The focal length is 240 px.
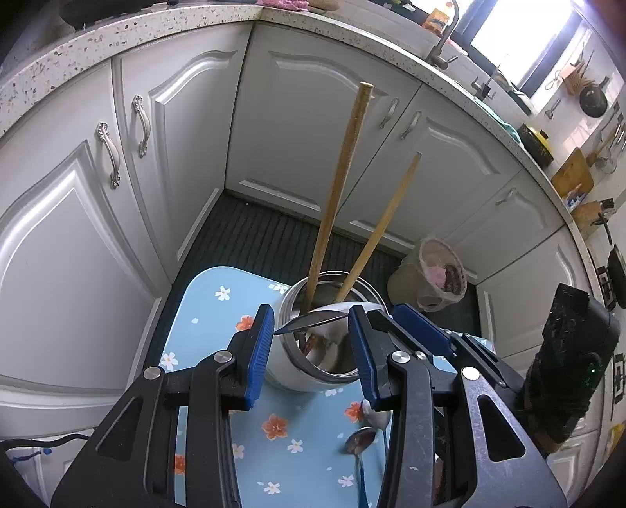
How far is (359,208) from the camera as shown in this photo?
2.899 ft

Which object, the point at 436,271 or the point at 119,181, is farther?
the point at 436,271

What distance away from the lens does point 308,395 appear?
0.245 m

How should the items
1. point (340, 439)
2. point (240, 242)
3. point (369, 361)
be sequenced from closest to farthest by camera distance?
point (369, 361)
point (340, 439)
point (240, 242)

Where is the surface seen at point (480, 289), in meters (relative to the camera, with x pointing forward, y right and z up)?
(1.091, 0.953, -0.190)

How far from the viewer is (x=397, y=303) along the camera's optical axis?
933 mm

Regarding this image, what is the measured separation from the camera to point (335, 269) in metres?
0.971

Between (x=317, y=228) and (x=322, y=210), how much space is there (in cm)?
13.7

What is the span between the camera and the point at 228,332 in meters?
0.255

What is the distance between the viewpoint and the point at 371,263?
103.7 cm

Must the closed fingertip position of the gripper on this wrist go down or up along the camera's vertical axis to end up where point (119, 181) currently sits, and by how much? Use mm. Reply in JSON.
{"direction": "up", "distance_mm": 145}

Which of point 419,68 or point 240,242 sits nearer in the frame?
point 419,68

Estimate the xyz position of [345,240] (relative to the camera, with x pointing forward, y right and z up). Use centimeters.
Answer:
(105.8, 15.9, 6.7)

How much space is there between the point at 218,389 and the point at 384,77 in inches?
26.39

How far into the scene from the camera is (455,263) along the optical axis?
88.1 centimetres

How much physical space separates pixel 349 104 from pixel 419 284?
634mm

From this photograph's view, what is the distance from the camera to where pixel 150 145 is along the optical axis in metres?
0.305

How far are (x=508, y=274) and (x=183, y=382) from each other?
137.0 cm

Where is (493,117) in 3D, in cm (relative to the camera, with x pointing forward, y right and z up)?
(44.4, 51.6, 38.7)

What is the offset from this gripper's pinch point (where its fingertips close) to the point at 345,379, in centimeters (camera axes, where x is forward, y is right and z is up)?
(2.4, 2.6, -5.3)

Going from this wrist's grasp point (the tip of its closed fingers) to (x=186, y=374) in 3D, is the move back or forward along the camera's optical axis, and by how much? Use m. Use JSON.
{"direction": "back", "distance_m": 0.058}

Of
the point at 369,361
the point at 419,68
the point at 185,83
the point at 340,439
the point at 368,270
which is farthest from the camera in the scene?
the point at 368,270

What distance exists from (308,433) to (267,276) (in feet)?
2.186

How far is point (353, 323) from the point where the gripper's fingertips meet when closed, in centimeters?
3.0

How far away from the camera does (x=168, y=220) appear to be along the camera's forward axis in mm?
503

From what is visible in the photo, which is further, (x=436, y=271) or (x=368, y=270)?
(x=368, y=270)

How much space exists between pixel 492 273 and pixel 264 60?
1383 millimetres
